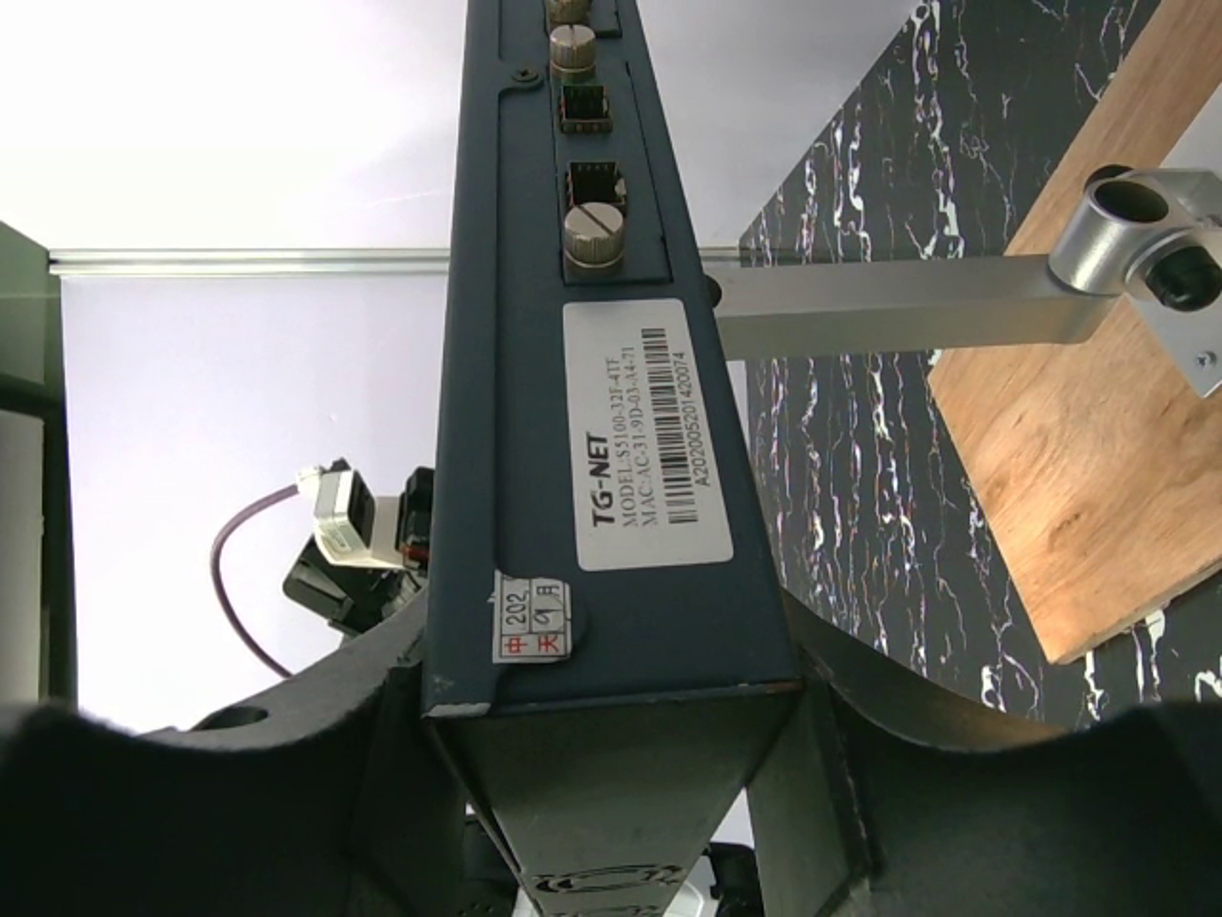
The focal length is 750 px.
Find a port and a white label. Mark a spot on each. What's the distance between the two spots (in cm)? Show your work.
Port: at (583, 104), depth ≈ 15.7 cm
White label: at (646, 486), depth ≈ 10.1 cm
Offset in the image plane ≈ 8.0 cm
Depth offset = 15.7 - 10.1 = 5.6 cm
Total distance = √(offset in the image plane² + depth offset²) = √(8.0² + 5.6²) = 9.8 cm
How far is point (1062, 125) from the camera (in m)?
0.43
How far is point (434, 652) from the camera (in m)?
0.09
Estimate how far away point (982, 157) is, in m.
0.50
